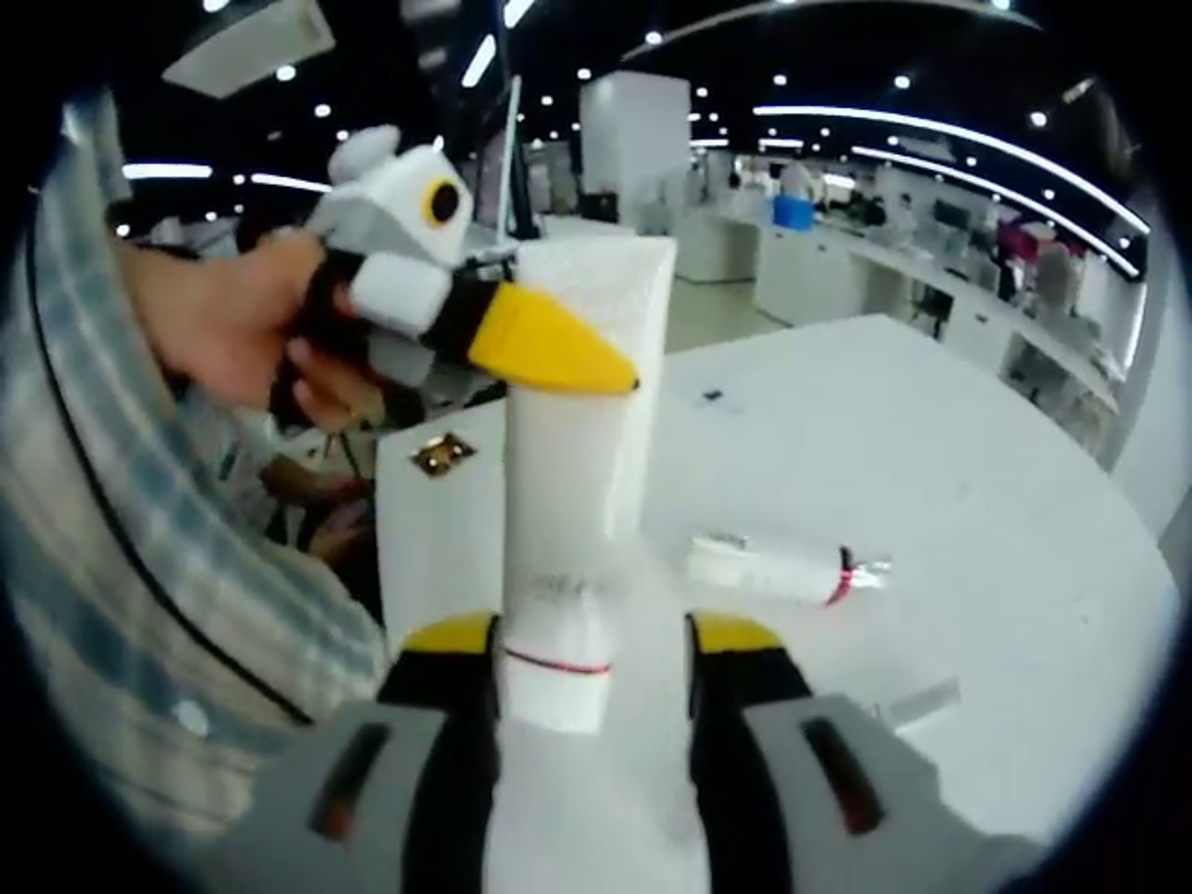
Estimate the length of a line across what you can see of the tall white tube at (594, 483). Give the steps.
Real size ≈ 4.3 cm
Edges: (507, 477), (643, 487)
Apparent size = √((643 - 507)² + (487 - 477)²) = 136 px
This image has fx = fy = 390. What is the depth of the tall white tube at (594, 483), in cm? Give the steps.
Depth = focal length · real size / apparent size = 390 · 4.3 / 136 = 12.3 cm
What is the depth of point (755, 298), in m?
2.694
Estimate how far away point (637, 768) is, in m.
0.166
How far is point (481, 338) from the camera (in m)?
0.109
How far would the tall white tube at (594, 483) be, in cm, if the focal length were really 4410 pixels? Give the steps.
Depth = focal length · real size / apparent size = 4410 · 4.3 / 136 = 139.4 cm
